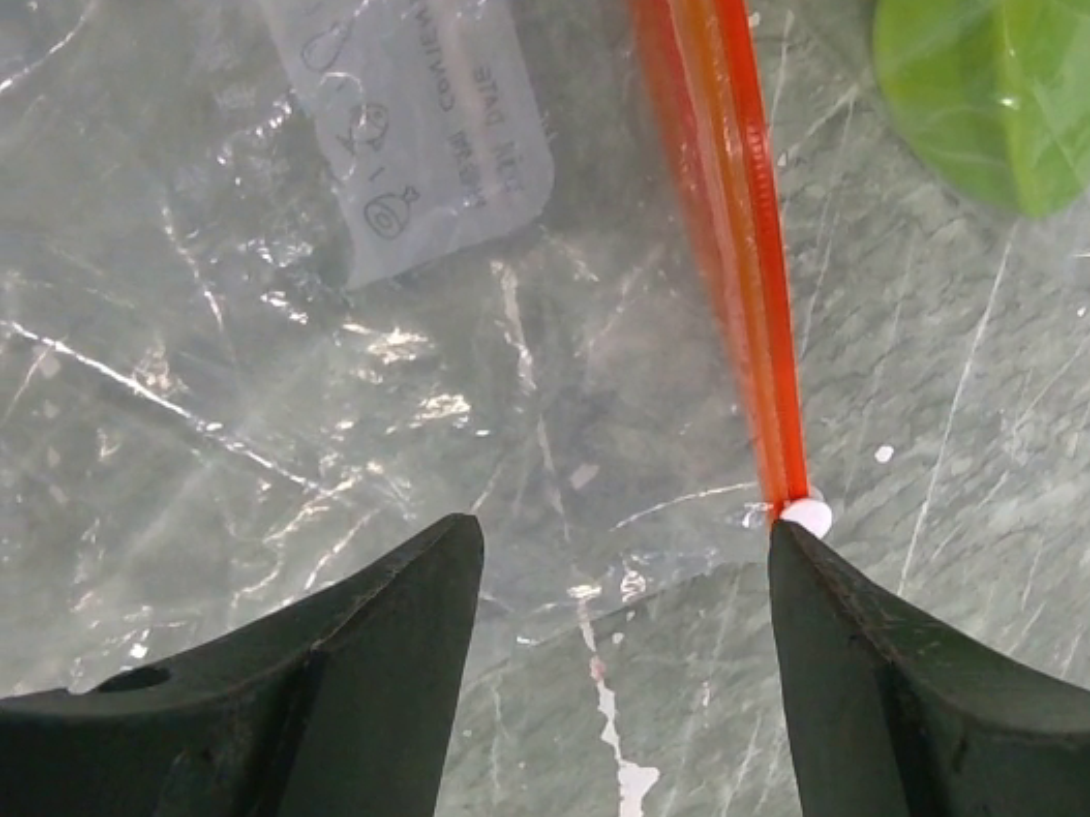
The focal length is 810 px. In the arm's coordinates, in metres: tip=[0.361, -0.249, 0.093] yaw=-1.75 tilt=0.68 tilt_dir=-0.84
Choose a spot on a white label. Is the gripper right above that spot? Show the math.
White label: at (412, 123)
Going straight down, the gripper lands at: (526, 411)
Gap right in the image ≈ -0.024 m
Gap up in the image ≈ 0.074 m
Image right, in the arm's axes = (cos(yaw), sin(yaw)) = (cos(-1.75), sin(-1.75)) = (-0.178, -0.984)
Image up, in the arm's axes = (-sin(yaw), cos(yaw)) = (0.984, -0.178)
Move = gap right × image right + gap up × image up = -0.024 × (-0.178, -0.984) + 0.074 × (0.984, -0.178) = (0.077, 0.010) m
New position = tip + move = (0.361, -0.249) + (0.077, 0.010) = (0.438, -0.239) m
Distance to move = √(0.077² + 0.010²) = 0.078 m
Lined up (within 0.02 m)? 0.078 ≥ 0.02, so no
